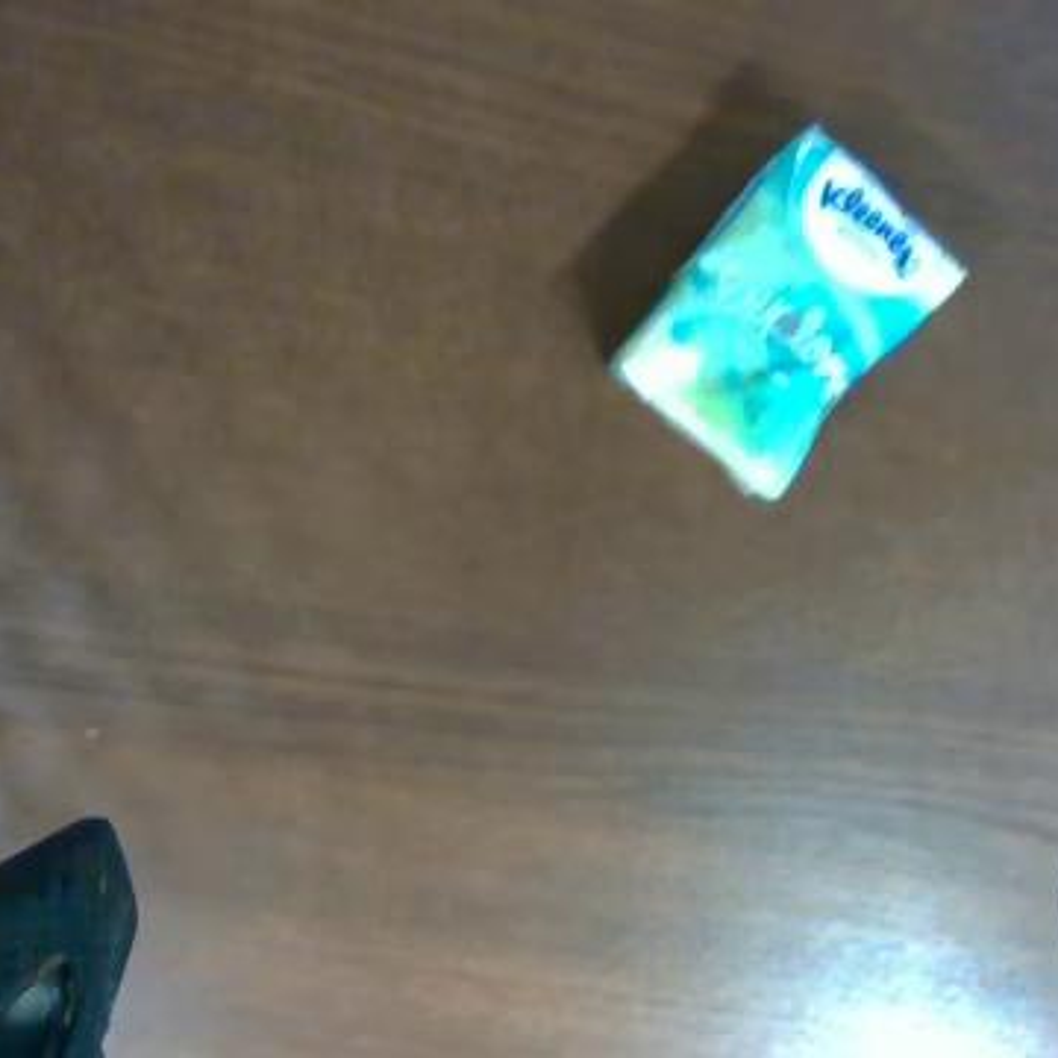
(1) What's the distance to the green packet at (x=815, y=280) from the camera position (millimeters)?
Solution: About 226 mm
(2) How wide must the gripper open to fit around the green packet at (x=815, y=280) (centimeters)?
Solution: About 5 cm
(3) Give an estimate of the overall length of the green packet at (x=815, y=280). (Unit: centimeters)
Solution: About 7 cm
